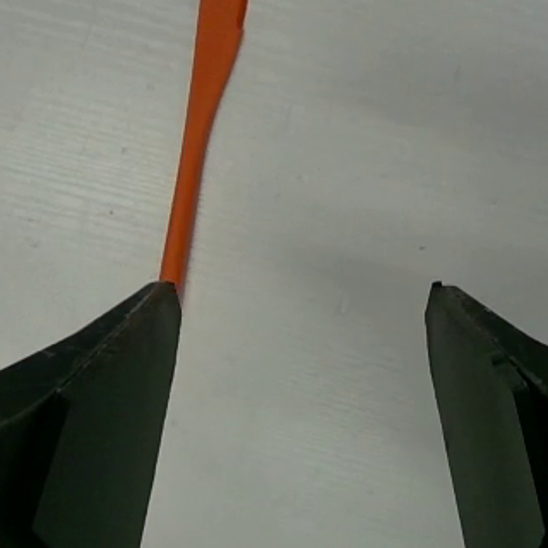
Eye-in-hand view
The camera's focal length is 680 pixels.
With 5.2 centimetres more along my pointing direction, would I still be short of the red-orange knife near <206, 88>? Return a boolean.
True

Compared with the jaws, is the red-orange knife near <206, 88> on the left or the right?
For the red-orange knife near <206, 88>, it's left.

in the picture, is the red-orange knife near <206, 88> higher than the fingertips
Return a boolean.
True.

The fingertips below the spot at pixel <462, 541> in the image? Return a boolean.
False.

